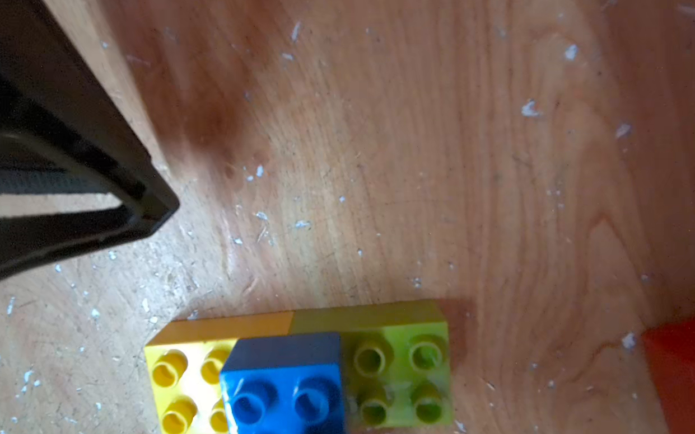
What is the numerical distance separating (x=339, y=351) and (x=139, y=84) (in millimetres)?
105

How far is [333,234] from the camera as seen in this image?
0.429ft

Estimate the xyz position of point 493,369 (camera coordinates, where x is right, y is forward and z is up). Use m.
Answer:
(0.051, 0.137, -0.051)

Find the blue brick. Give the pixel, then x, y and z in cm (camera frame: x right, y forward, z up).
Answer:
(281, 396), at (-1.7, 9.3, -4.3)

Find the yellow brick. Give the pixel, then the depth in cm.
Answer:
[183,390], 11.6 cm

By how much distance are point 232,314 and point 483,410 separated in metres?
0.097

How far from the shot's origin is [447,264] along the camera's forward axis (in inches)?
5.21

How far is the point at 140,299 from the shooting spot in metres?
0.133

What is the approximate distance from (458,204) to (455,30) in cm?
5.0

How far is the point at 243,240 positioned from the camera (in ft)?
0.429

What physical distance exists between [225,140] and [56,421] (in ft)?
0.427

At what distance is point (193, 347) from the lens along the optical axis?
0.377ft

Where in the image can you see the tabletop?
(475, 152)

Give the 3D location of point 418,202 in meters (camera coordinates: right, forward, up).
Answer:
(0.023, 0.130, 0.004)

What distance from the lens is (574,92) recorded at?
12.7 centimetres

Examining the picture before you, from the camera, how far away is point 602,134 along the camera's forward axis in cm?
12.8

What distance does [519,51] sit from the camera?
0.411 ft
